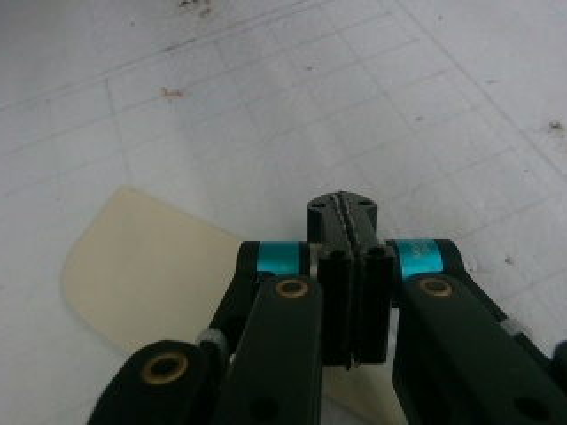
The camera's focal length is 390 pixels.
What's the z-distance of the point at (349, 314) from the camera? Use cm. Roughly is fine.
7 cm
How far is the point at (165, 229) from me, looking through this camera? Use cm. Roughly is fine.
12 cm
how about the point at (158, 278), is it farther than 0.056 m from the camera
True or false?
True
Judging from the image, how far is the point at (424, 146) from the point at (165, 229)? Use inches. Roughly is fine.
3 in
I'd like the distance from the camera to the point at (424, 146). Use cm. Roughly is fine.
13 cm
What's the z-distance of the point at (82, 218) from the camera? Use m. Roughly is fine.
0.13 m
